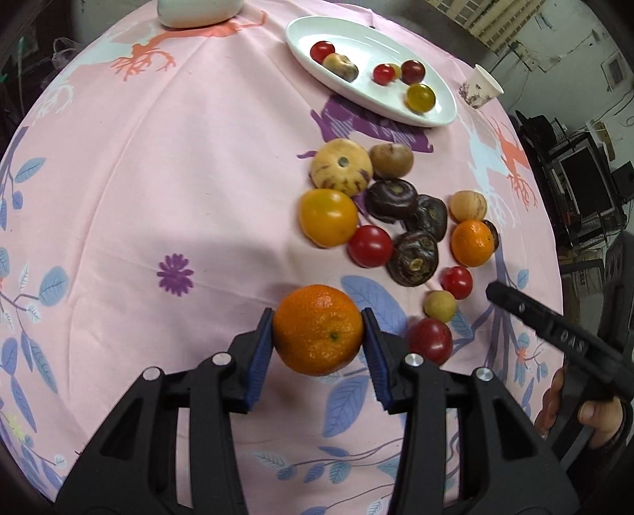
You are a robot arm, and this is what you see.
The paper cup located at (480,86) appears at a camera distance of 28.6 centimeters.
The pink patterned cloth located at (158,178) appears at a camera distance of 14.7 centimeters.
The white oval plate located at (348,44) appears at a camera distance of 27.1 centimeters.
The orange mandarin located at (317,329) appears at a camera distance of 9.8 centimeters.
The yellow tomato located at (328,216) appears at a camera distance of 15.3 centimeters.
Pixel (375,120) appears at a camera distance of 23.5 centimeters.
